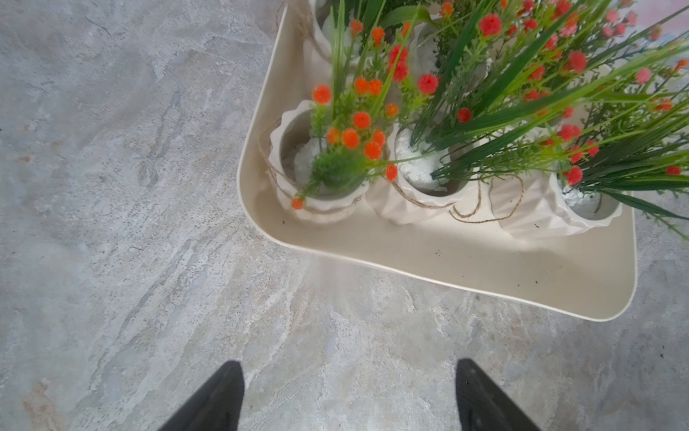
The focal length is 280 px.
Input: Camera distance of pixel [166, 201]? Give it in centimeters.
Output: 26.4
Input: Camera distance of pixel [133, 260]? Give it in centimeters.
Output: 25.1
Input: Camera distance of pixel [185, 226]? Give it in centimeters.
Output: 26.3
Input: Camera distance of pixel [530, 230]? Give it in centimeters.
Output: 29.0
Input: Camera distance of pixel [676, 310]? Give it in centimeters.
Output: 34.6
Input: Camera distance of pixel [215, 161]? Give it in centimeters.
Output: 27.8
